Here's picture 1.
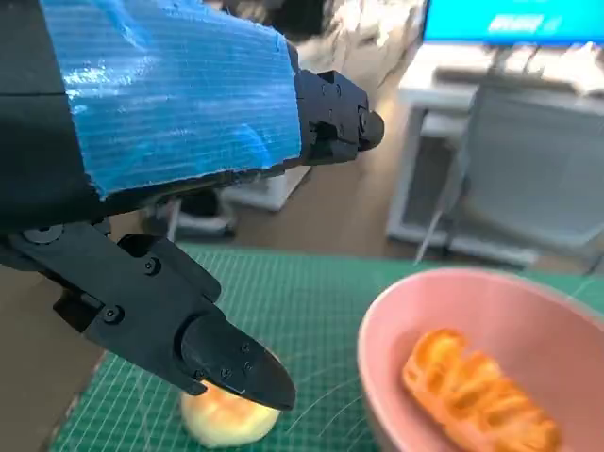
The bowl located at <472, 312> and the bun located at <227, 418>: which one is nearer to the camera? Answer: bun
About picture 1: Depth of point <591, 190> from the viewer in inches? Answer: 36.8
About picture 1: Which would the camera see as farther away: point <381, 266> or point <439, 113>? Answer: point <439, 113>
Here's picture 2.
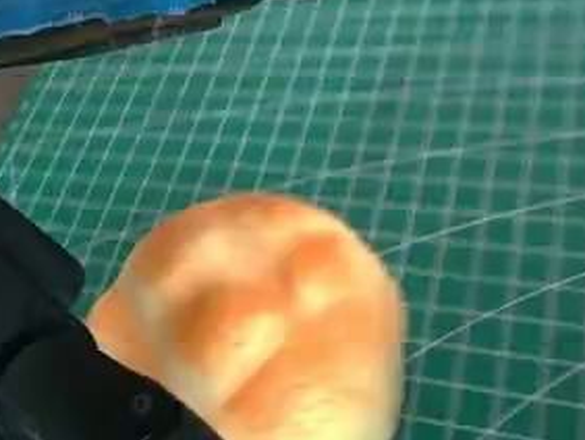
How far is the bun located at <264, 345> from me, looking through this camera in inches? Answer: 6.8
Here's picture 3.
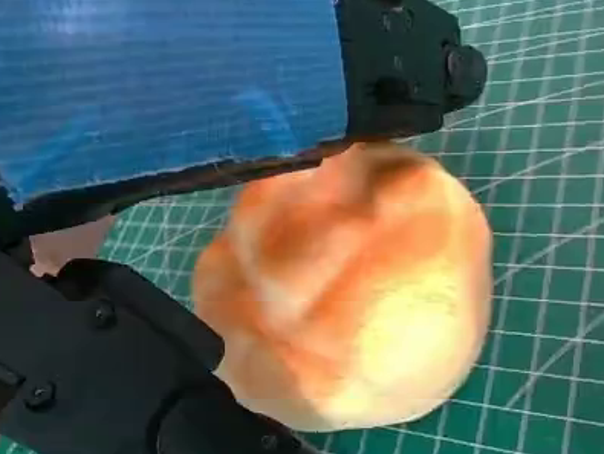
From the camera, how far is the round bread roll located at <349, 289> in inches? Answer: 5.0
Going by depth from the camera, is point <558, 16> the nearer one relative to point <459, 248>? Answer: No.
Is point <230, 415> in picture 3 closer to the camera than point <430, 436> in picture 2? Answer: Yes.
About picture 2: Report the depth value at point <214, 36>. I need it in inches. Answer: 11.8
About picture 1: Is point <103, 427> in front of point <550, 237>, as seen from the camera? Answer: Yes.
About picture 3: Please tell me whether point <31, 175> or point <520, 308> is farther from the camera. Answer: point <520, 308>
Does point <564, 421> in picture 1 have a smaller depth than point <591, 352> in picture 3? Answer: No.
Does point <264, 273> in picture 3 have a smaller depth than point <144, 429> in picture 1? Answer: Yes.
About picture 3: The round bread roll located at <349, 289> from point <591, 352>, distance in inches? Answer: 2.5
